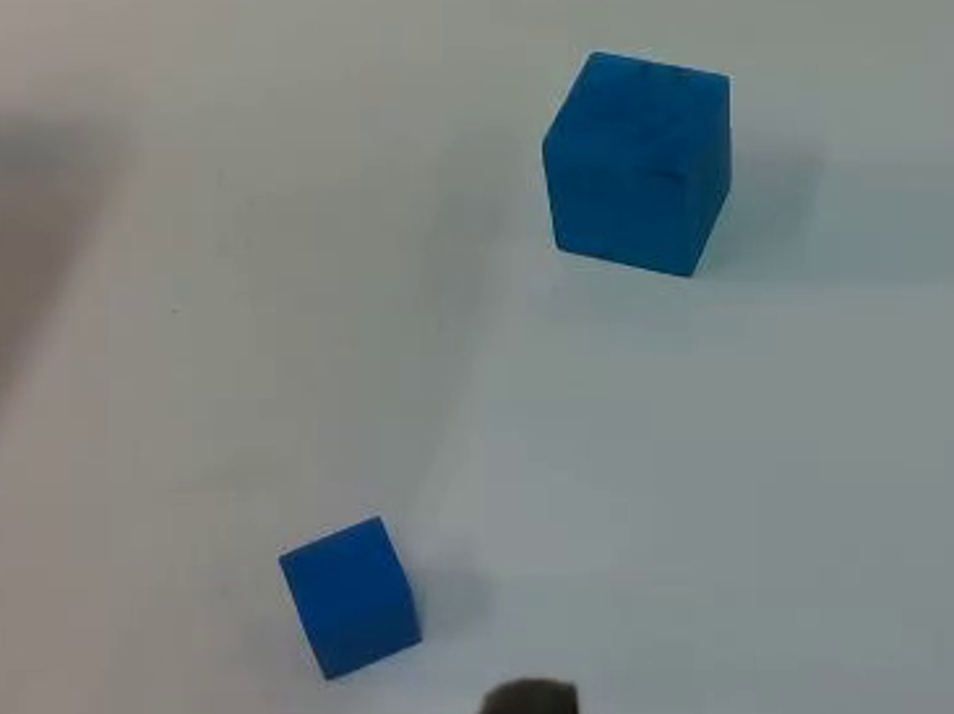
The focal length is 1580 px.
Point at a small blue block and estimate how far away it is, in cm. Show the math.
Location: (347, 582)
Endpoints: (329, 538), (377, 658)
Apparent size = sqrt((377 - 329)^2 + (658 - 538)^2) = 129 px
Real size ≈ 3.6 cm
Depth = focal length * real size / apparent size = 1580 * 3.6 / 129 = 44.1 cm
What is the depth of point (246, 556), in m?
0.466
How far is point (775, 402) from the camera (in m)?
0.493
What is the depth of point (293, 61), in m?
0.618
